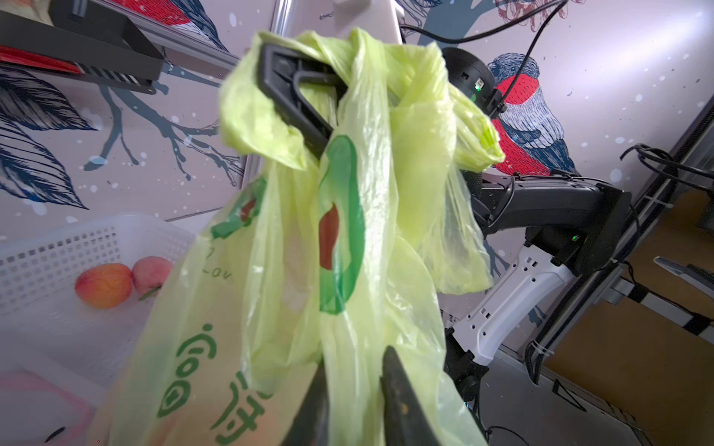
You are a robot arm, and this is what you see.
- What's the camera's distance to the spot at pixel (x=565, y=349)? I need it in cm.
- 68.8 cm
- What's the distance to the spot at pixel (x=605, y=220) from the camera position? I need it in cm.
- 32.1 cm
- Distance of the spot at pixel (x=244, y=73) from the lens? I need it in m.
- 0.075 m
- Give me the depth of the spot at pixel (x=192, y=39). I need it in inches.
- 21.6 in
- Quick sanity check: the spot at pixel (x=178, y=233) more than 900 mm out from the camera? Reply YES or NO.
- NO
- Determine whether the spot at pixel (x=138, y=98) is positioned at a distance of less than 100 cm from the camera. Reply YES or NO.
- YES
